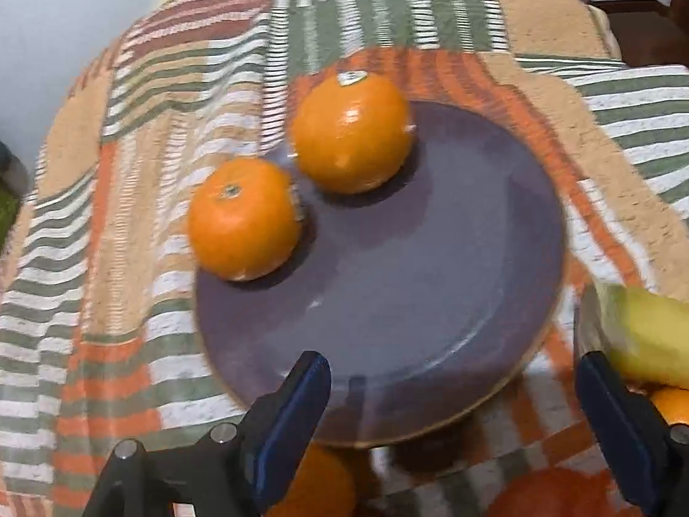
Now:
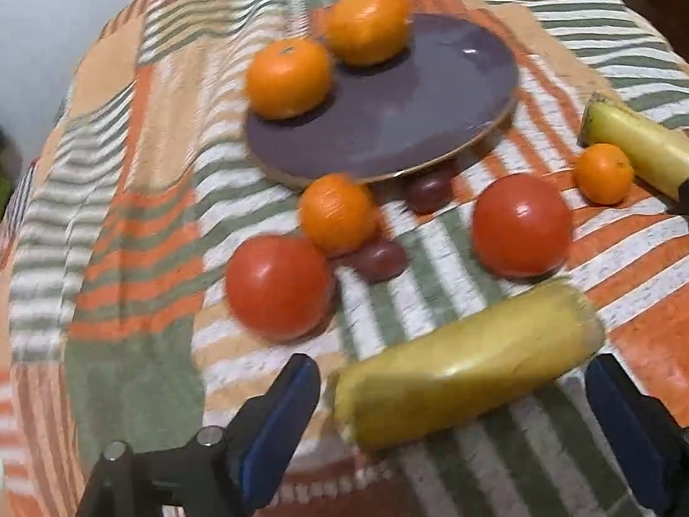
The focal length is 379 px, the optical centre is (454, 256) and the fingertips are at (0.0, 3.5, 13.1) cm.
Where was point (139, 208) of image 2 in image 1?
[98, 364]
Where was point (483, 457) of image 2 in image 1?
out of view
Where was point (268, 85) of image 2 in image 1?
[212, 244]
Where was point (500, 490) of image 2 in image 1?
out of view
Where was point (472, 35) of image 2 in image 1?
[498, 147]
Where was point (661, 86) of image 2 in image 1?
out of view
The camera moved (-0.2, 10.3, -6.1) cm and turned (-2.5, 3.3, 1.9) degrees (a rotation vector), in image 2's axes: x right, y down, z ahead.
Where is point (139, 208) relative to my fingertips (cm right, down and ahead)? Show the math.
In image 1: (98, 364)
Lens distortion: too large to triangulate
Estimated depth ≈ 20.1 cm
Right of the camera ≈ -22.7 cm
Down from the camera ≈ -3.4 cm
From the fingertips = (right, down, depth) - fingertips = (-22.7, -3.4, 20.1) - (0.0, 3.5, 13.1) = (-22.7, -6.9, 7.0) cm
Between the fingers? no
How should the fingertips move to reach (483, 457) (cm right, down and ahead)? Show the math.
In image 1: out of view, so can't triangulate
Estimated depth ≈ 13.1 cm
Right of the camera ≈ 1.1 cm
Down from the camera ≈ 7.7 cm
From the fingertips = (right, down, depth) - fingertips = (1.1, 7.7, 13.1) - (0.0, 3.5, 13.1) = (1.1, 4.2, 0.0) cm
Between the fingers? no
